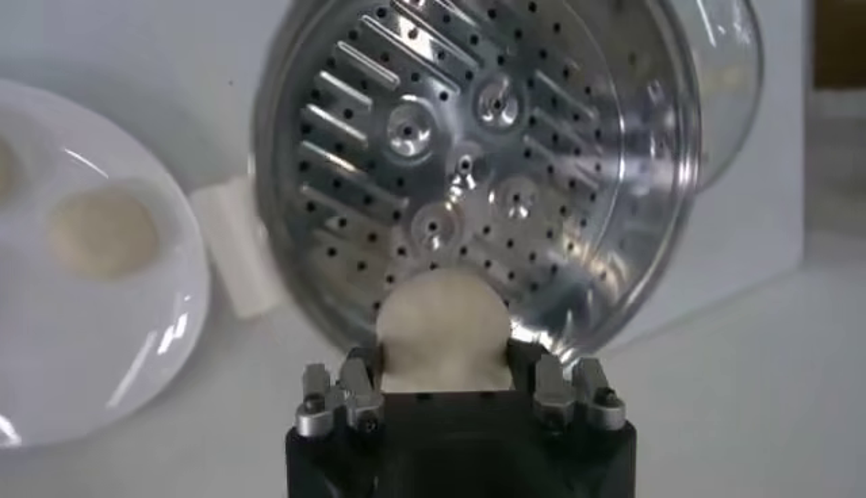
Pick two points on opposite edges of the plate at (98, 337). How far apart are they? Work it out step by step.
Physical span ≈ 28.1 cm
Opposite edges: (104, 119), (104, 425)
Apparent span = 425 - 119 = 306 px
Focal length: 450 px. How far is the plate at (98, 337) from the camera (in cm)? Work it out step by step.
Depth = focal length · physical span / apparent span = 450 · 28.1 / 306 = 41.3 cm
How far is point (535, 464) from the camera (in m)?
0.128
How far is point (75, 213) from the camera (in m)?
0.385
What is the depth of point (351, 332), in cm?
26.5
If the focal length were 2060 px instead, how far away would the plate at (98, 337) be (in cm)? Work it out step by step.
Depth = focal length · physical span / apparent span = 2060 · 28.1 / 306 = 189.2 cm
